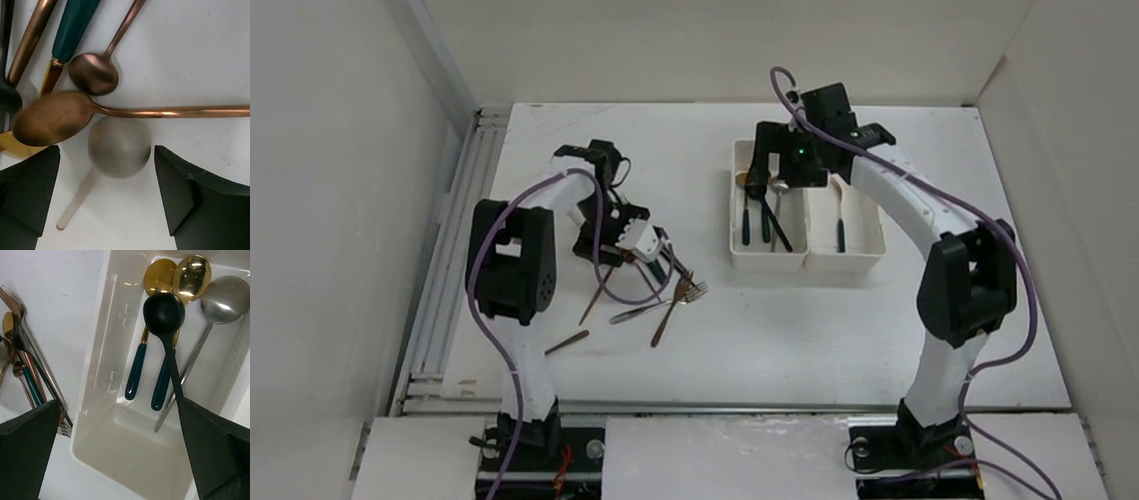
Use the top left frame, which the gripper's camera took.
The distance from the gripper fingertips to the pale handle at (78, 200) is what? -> Approximately 3.5 in.
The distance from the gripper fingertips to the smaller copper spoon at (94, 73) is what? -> Approximately 2.3 in.
